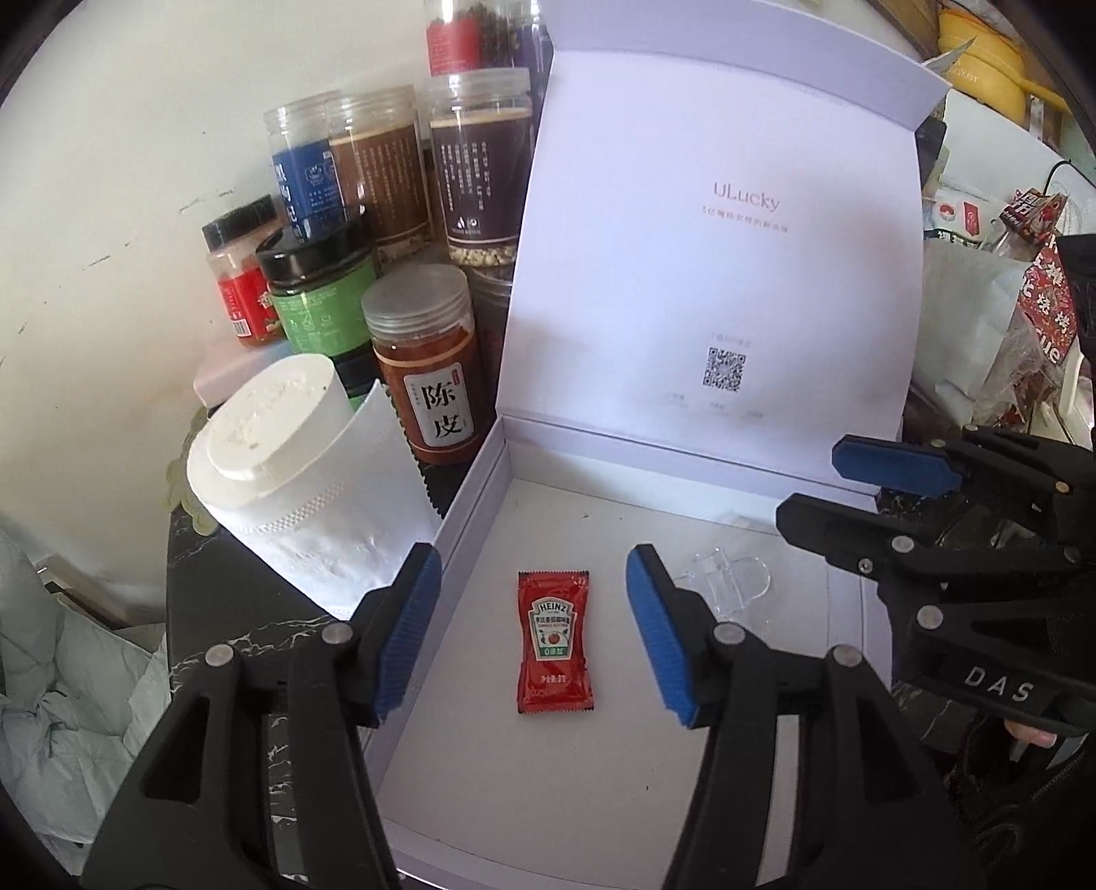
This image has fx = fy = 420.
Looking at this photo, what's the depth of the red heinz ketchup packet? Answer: 7.4in
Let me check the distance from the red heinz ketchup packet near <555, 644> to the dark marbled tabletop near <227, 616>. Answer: 8.3in
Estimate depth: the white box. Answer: 8.4in
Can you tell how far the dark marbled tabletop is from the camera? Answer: 7.9in
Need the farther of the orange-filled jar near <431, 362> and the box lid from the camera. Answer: the orange-filled jar
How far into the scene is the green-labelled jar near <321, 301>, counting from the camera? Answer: 7.8in
